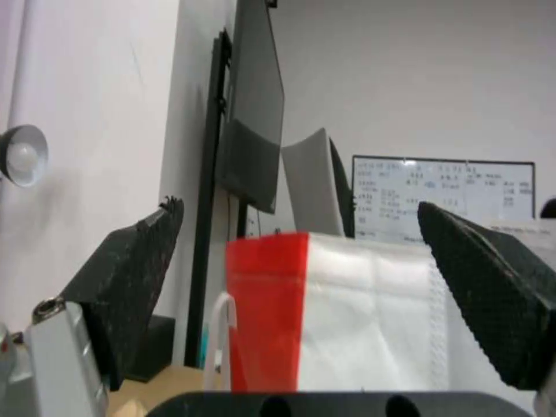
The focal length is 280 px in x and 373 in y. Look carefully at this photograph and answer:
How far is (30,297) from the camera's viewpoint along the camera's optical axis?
33.82 inches

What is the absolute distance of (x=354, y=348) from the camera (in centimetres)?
18.9

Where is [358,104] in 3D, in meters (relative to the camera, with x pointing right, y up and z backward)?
(0.809, 0.784, -2.813)

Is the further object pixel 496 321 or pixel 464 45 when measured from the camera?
pixel 464 45

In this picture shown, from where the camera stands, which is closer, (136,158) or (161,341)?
(161,341)

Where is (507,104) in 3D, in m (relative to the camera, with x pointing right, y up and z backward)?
(2.178, 0.738, -2.624)

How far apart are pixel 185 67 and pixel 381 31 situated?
8.498 ft

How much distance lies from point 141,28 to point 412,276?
38.88 inches

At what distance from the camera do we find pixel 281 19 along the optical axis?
9.981 feet

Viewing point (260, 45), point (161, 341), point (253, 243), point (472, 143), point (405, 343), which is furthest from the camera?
point (472, 143)

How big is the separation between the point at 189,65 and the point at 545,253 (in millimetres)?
972

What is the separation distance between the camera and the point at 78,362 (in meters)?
0.061

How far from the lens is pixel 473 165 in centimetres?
254.4

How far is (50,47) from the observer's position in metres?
0.915

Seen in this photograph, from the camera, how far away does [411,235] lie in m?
2.563

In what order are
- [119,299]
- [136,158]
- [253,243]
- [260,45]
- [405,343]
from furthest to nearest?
[260,45] > [136,158] > [253,243] > [405,343] > [119,299]

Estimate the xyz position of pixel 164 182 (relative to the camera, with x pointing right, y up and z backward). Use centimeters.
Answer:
(-34.7, 5.9, -85.8)

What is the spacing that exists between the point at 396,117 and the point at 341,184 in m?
1.362

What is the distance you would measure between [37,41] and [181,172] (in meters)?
0.566

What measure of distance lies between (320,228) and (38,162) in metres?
1.367

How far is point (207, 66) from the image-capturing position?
1.094 m

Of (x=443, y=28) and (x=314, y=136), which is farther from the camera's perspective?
(x=443, y=28)

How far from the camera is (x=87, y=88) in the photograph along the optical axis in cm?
89.1
